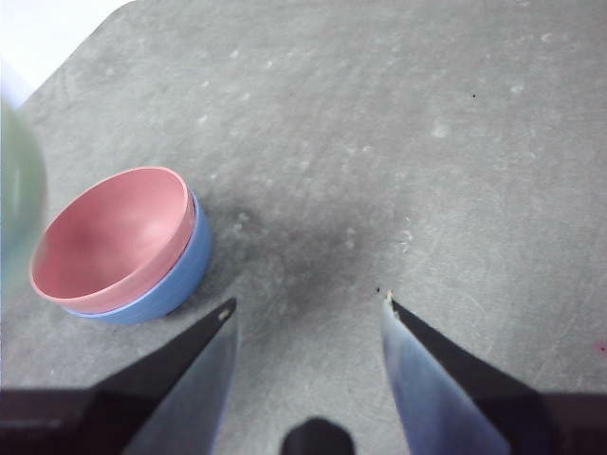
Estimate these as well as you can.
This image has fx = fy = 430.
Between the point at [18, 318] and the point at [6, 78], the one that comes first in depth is the point at [18, 318].
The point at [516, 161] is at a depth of 38.3 cm.
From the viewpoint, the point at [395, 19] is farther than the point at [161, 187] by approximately 15.6 cm.
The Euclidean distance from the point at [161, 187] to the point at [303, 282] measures 16.5 cm.
